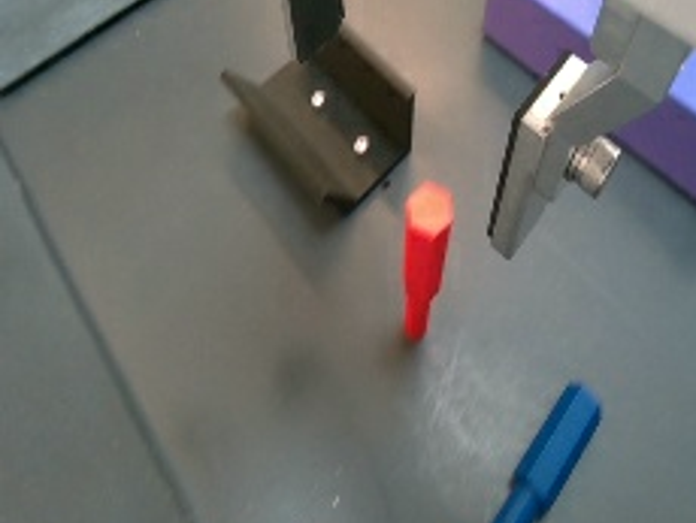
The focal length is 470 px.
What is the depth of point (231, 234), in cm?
33.6
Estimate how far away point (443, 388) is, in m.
0.29
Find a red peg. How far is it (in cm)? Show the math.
Location: (431, 207)
Endpoints: (407, 260), (443, 262)
Span in pixels = √((443 − 407)² + (262 − 260)²) = 36 px
True span ≈ 1.8 cm
Depth = focal length × true span ÷ span in pixels = 470 × 1.8 ÷ 36 = 23.5 cm
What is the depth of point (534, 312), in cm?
31.0
